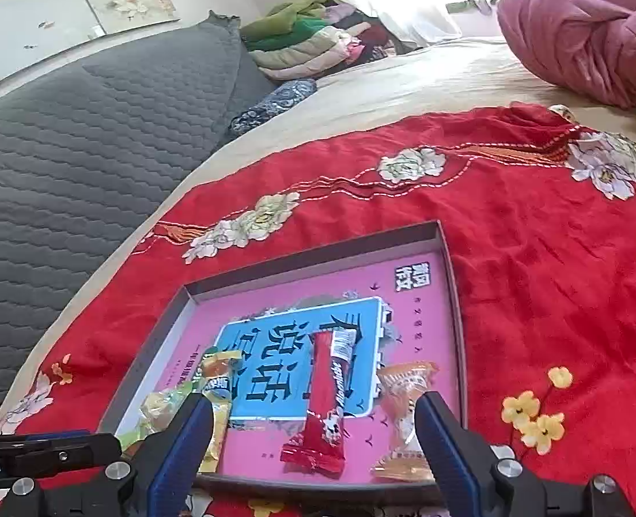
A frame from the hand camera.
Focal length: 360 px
**How far from the camera would you say the spot at pixel (593, 487) is? Reply in plain English.**
It's 5.5 cm away.

**Of the two, the spot at pixel (548, 327) and the spot at pixel (209, 64), which one is farther back? Reply in plain English.**
The spot at pixel (209, 64), by depth.

**Seen from the camera, which is farther off, the spot at pixel (392, 197) or the spot at pixel (212, 36)? Reply in plain English.**
That would be the spot at pixel (212, 36).

